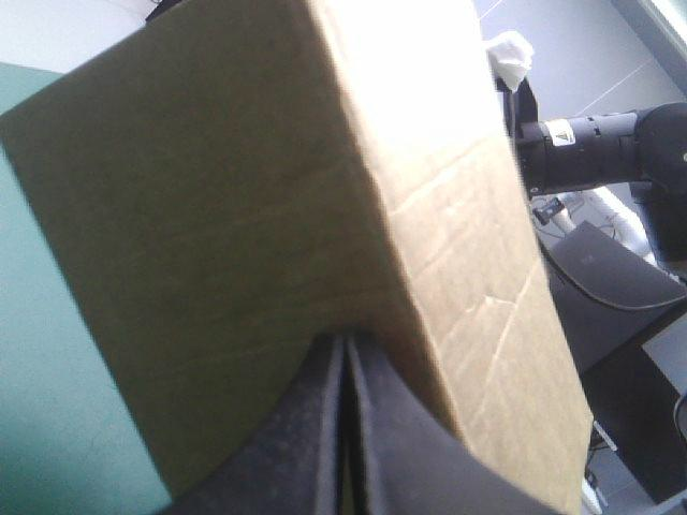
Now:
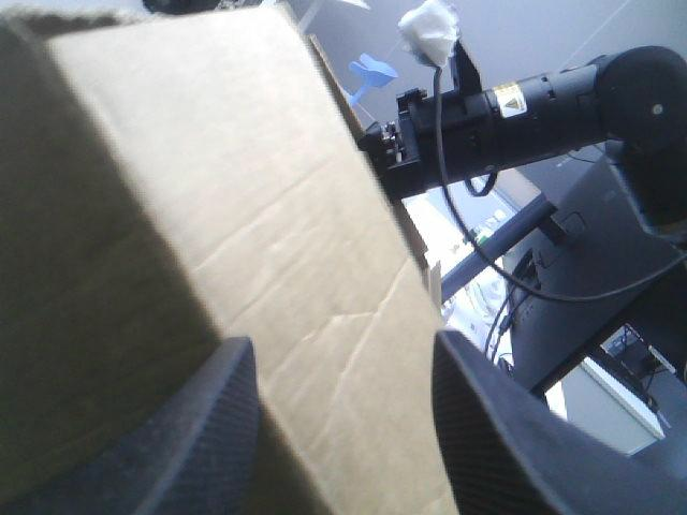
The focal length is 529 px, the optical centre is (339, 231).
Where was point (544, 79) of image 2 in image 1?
[590, 119]
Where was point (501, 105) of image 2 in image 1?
[553, 135]
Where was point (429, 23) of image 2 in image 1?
[508, 51]
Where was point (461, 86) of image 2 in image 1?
[520, 111]
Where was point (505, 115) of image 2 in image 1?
[555, 144]
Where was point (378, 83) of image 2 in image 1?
hidden
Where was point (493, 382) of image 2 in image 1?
on the gripper
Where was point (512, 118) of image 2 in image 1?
[562, 147]
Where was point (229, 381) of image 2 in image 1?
on the gripper
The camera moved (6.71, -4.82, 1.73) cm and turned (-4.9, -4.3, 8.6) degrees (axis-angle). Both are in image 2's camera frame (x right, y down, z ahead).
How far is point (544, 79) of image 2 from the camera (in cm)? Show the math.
Same point in image 1: (590, 119)
Lens distortion: small
Corrected for the turn = (590, 119) rotated by (4.9, 4.3, -8.6) degrees = (623, 23)
Disparity in x = 623 − 544 = 79 px
Pixels from centre = 623 − 339 = 284 px
Depth = (focal length × move right − pixels from centre × move ahead) ÷ disparity = (529 × 6.71 − 284 × 1.73) ÷ 79 = (3549.59 − 491.32) ÷ 79 = 3058.27 ÷ 79 = 38.7 cm
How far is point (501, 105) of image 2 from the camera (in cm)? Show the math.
Same point in image 1: (553, 135)
Lens distortion: small
Corrected for the turn = (553, 135) rotated by (4.9, 4.3, -8.6) degrees = (585, 47)
Disparity in x = 585 − 501 = 84 px
Pixels from centre = 585 − 339 = 246 px
Depth = (focal length × move right − pixels from centre × move ahead) ÷ disparity = (529 × 6.71 − 246 × 1.73) ÷ 84 = (3549.59 − 425.58) ÷ 84 = 3124.01 ÷ 84 = 37.2 cm
